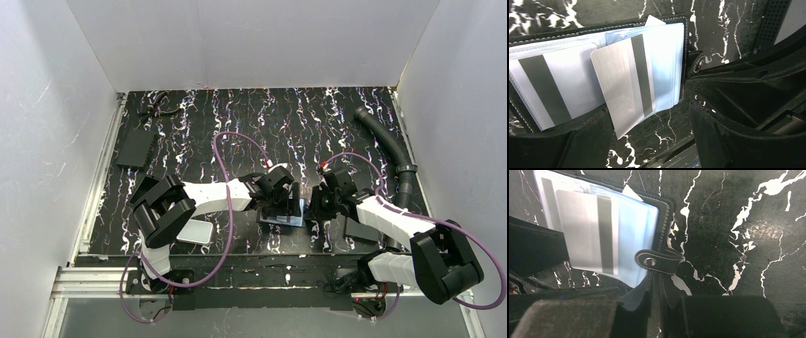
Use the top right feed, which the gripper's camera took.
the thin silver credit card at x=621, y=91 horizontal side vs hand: left
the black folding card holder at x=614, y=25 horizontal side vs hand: left
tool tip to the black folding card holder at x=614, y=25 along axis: 3.3 centimeters
